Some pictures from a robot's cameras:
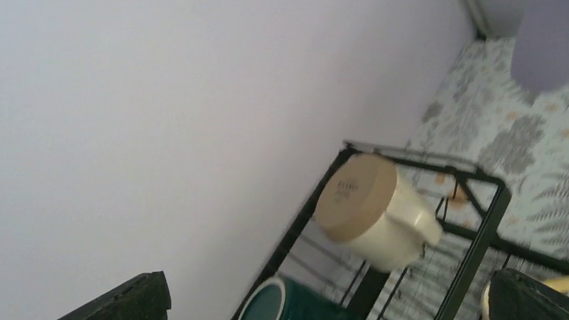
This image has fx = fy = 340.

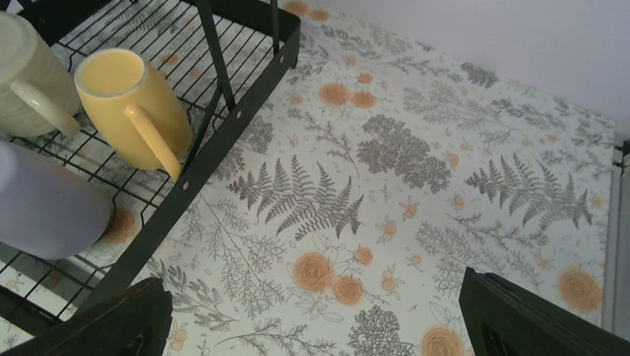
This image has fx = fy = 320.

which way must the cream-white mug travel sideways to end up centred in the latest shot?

right

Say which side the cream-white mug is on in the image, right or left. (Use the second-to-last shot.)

right

